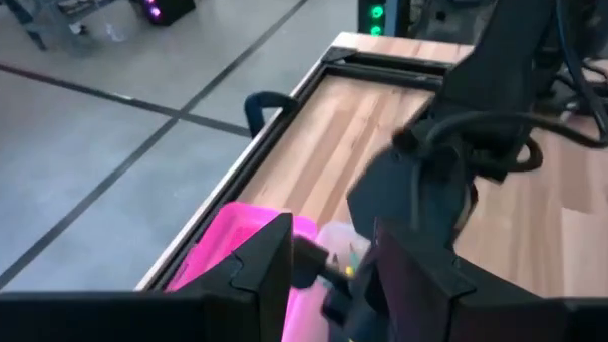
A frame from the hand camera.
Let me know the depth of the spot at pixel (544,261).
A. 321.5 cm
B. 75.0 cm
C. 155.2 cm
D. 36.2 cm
D. 36.2 cm
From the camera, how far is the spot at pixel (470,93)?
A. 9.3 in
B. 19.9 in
A. 9.3 in
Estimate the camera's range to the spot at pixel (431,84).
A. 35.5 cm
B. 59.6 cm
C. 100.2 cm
B. 59.6 cm
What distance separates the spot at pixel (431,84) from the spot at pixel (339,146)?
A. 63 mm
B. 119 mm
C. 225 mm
C. 225 mm
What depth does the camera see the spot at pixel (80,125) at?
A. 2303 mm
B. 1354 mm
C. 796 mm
A. 2303 mm
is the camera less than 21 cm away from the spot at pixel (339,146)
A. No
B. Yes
A. No
